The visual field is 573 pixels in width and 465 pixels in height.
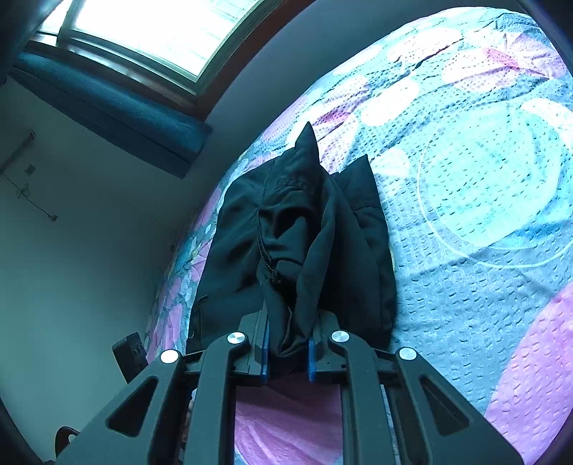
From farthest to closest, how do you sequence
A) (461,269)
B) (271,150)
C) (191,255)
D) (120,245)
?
1. (120,245)
2. (191,255)
3. (271,150)
4. (461,269)

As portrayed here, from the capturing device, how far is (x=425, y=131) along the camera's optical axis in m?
0.161

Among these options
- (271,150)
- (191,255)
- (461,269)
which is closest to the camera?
(461,269)

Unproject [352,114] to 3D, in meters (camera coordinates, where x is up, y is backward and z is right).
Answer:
(0.182, -0.268, 0.090)

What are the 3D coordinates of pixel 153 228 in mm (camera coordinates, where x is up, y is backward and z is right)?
(75, -1164, -842)

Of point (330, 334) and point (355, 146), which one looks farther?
point (355, 146)

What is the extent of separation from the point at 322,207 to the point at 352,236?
0.098 ft

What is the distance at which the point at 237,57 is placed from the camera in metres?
0.521

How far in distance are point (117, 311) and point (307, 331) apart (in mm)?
1290

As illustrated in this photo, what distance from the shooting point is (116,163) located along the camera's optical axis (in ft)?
2.644

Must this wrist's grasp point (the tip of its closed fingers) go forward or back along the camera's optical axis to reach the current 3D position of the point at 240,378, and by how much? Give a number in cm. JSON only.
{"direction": "back", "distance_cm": 6.3}

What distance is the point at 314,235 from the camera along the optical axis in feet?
0.449

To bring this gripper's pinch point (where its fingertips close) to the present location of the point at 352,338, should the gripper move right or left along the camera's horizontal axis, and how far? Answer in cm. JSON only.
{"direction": "right", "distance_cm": 2.4}

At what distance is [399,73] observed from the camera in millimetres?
216

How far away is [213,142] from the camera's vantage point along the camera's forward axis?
2.598 feet

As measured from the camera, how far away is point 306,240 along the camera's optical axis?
0.426 ft

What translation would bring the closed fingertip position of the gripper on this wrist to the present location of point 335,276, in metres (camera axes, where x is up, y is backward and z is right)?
(0.014, -0.005, 0.028)

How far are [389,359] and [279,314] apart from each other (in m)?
0.054

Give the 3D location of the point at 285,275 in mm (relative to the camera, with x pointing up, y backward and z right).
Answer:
(-18, -115, -2)

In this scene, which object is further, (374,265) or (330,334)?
(374,265)

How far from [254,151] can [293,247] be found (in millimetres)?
510

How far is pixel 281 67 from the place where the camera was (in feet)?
1.783

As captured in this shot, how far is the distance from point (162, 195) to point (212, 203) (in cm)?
52.9

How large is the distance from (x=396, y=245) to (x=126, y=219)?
4.535ft

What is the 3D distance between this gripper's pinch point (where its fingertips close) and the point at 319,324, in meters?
0.039

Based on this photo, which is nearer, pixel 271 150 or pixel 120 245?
pixel 271 150

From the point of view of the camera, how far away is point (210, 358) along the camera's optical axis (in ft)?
0.215
